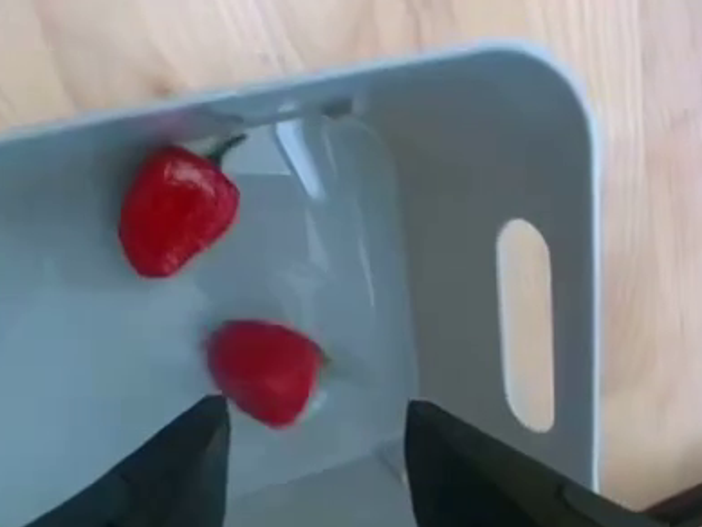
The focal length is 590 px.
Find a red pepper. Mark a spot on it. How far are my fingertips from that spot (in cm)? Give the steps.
Where the fingertips would meet: at (324, 421), depth ≈ 10.9 cm
Red pepper: at (179, 212), depth ≈ 16.7 cm
Forward = object depth - fingertip depth = 16.7 - 10.9 = 5.8 cm
Right of the fingertips ≈ -3.6 cm
Down from the fingertips ≈ -5.0 cm
Distance = √(forward² + right² + down²) = √(5.8² + (-3.6)² + (-5.0)²) = 8.5 cm
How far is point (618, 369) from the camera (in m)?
0.248
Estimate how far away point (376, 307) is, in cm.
20.9
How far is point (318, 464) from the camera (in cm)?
21.9
